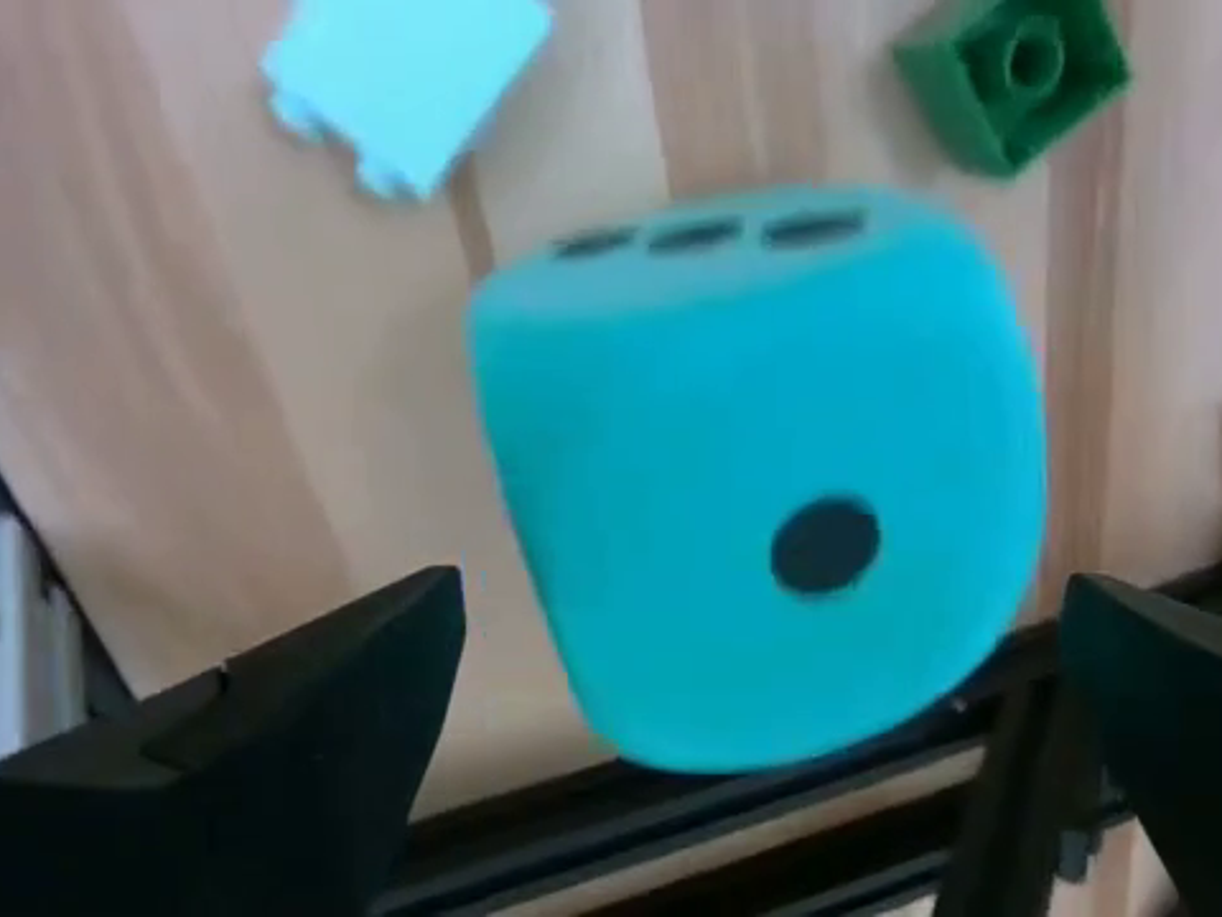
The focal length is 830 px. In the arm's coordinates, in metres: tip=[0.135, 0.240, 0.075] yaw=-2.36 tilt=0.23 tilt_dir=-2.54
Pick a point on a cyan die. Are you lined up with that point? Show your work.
Cyan die: pixel (752, 472)
Where the gripper would land: (754, 574)
Error right in the image ≈ -0.001 m
Error up in the image ≈ 0.015 m
Image right, in the arm's axes = (cos(yaw), sin(yaw)) = (cos(-2.36), sin(-2.36)) = (-0.710, -0.704)
Image up, in the arm's axes = (-sin(yaw), cos(yaw)) = (0.704, -0.710)
Move = error right × image right + error up × image up = -0.001 × (-0.710, -0.704) + 0.015 × (0.704, -0.710) = (0.011, -0.010) m
New position = tip + move = (0.135, 0.240) + (0.011, -0.010) = (0.146, 0.230) m
Length of the move = √(0.011² + (-0.010)²) = 0.015 m
Lined up (within 0.02 m)? 0.015 < 0.02, so yes
